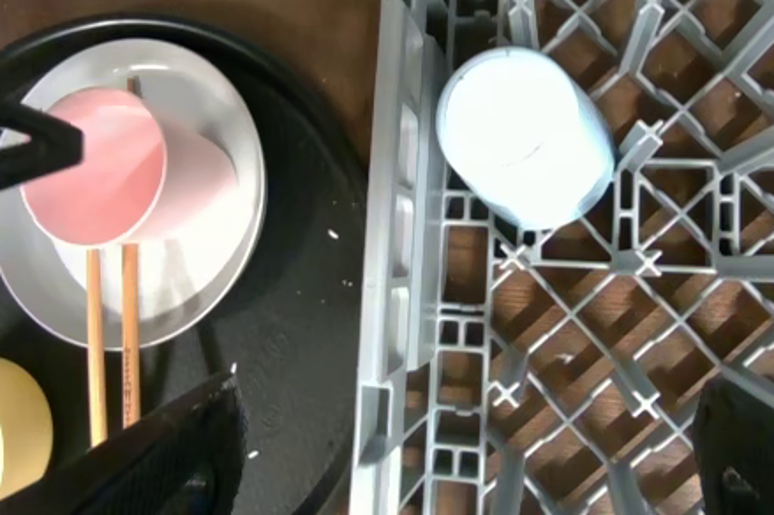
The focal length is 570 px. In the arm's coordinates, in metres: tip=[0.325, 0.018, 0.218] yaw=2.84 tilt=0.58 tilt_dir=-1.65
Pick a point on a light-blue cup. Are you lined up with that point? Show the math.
Light-blue cup: pixel (522, 136)
Going straight down, the gripper lands at: (521, 313)
Error right in the image: about 0.007 m
Error up in the image: about 0.073 m
Image right, in the arm's axes = (cos(yaw), sin(yaw)) = (cos(2.84), sin(2.84)) = (-0.955, 0.297)
Image up, in the arm's axes = (-sin(yaw), cos(yaw)) = (-0.297, -0.955)
Move = error right * image right + error up * image up = 0.007 * (-0.955, 0.297) + 0.073 * (-0.297, -0.955) = (-0.028, -0.068) m
Target = tip + move = (0.325, 0.018) + (-0.028, -0.068) = (0.297, -0.050) m
Distance to move = sqrt((-0.028)^2 + (-0.068)^2) = 0.074 m
Lined up (within 0.02 m)? 0.074 >= 0.02, so no
